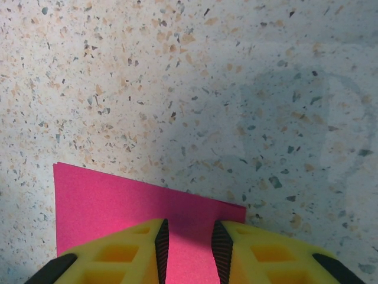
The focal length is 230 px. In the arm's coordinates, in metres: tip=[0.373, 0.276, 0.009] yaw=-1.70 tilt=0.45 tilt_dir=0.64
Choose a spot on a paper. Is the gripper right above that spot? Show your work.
Paper: pixel (100, 201)
Spot straight below the gripper: (194, 228)
Error right in the image ~ -0.047 m
Error up in the image ~ 0.006 m
Image right, in the arm's axes = (cos(yaw), sin(yaw)) = (cos(-1.70), sin(-1.70)) = (-0.129, -0.992)
Image up, in the arm's axes = (-sin(yaw), cos(yaw)) = (0.992, -0.129)
Move = error right * image right + error up * image up = -0.047 * (-0.129, -0.992) + 0.006 * (0.992, -0.129) = (0.012, 0.046) m
Goal = tip + move = (0.373, 0.276) + (0.012, 0.046) = (0.385, 0.322) m
Distance to move = sqrt(0.012**2 + 0.046**2) = 0.048 m
Lined up (within 0.02 m)? 0.048 >= 0.02, so no
